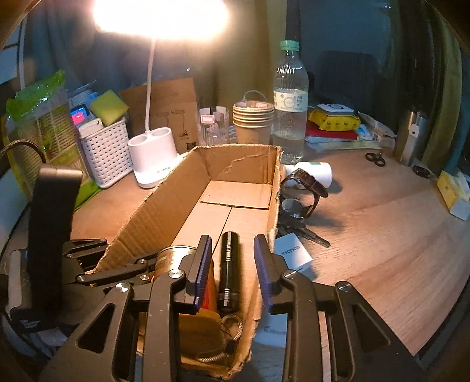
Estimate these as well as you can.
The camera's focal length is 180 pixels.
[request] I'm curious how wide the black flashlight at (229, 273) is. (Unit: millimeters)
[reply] 20 mm
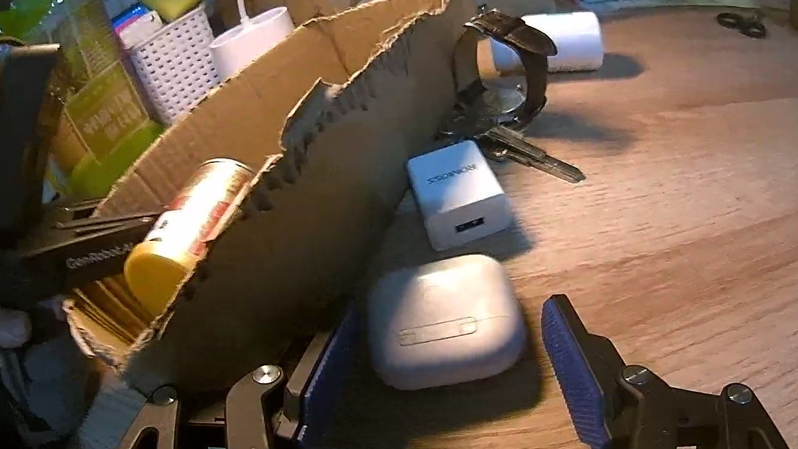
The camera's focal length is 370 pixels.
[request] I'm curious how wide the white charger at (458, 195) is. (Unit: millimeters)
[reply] 34 mm
